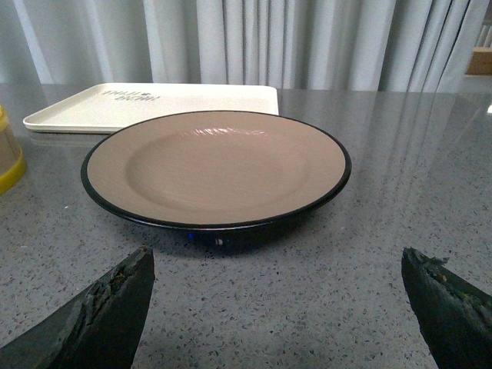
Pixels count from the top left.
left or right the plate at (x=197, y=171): left
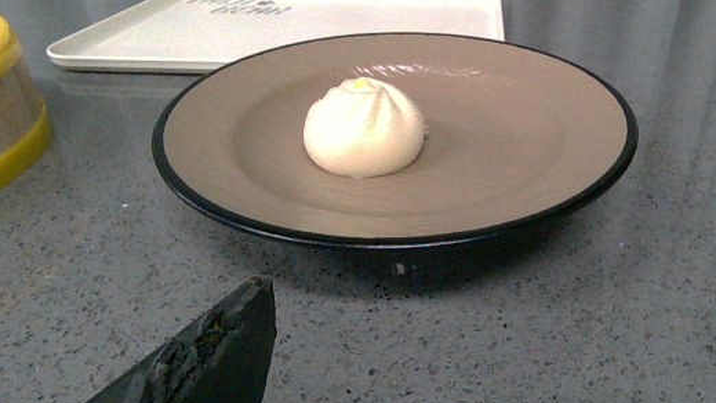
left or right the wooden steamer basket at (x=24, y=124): left
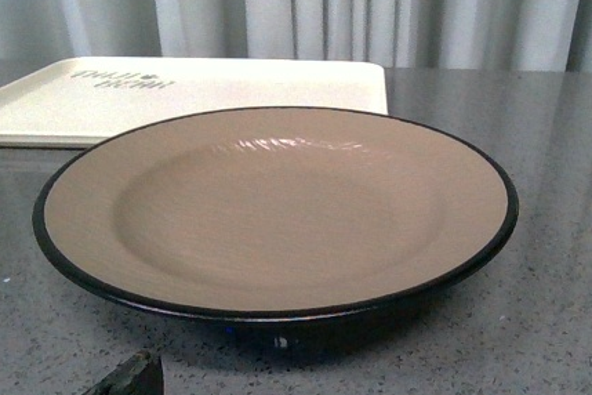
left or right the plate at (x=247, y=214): left
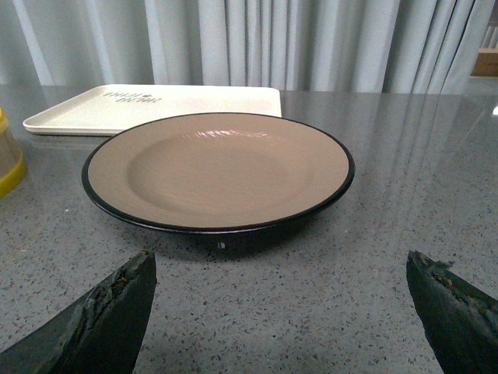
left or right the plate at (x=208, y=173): left
